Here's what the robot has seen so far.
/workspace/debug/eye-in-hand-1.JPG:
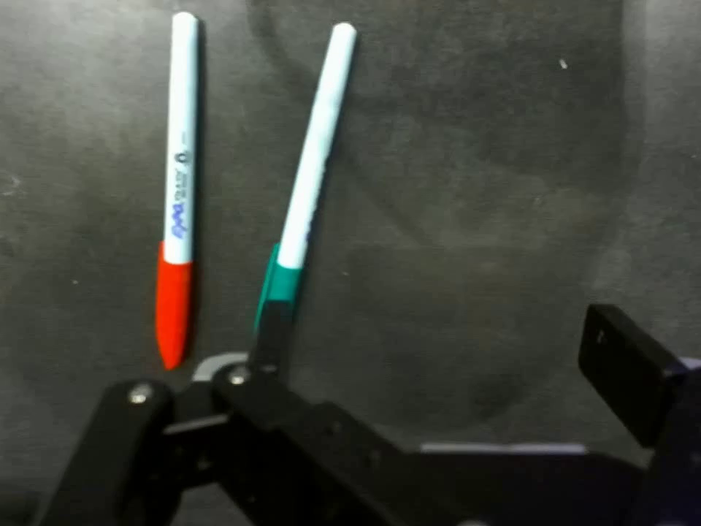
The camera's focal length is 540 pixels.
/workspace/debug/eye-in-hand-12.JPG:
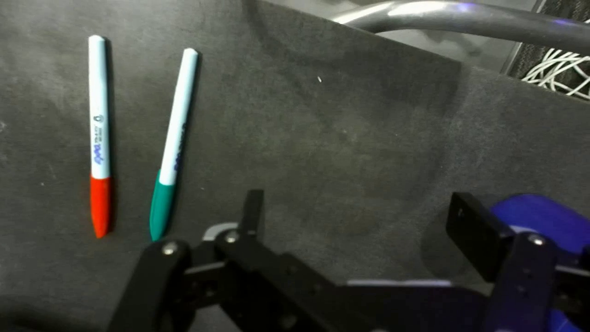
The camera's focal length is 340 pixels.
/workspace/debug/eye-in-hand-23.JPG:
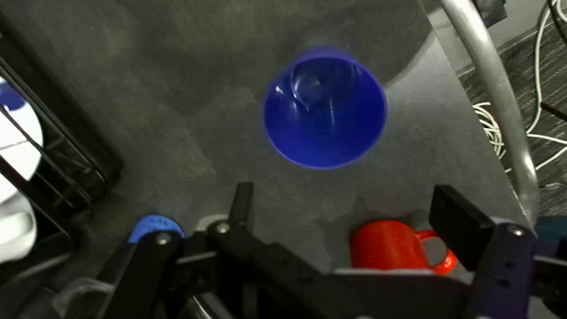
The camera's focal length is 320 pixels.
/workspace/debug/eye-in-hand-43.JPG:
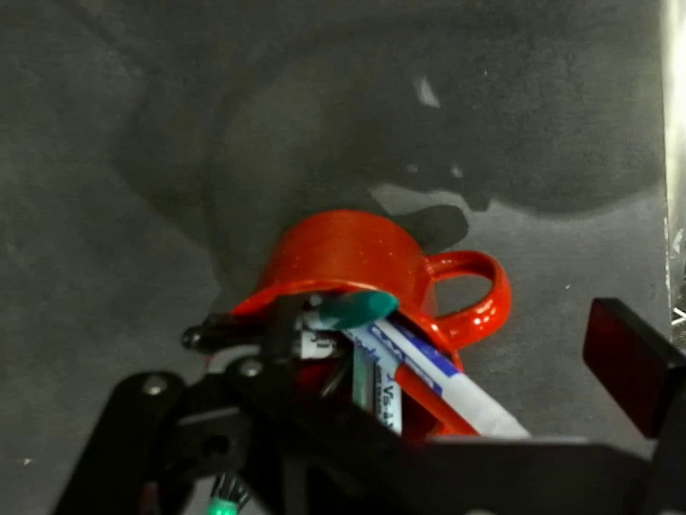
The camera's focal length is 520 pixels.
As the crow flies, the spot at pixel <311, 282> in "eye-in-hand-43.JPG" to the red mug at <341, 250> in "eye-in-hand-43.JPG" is three centimetres.
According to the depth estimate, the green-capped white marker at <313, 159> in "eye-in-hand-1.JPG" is twenty centimetres from the camera.
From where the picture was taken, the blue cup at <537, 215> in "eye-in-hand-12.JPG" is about twenty-one centimetres away.
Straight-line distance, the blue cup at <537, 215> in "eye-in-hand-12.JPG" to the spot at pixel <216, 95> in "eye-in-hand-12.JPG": twenty-two centimetres.
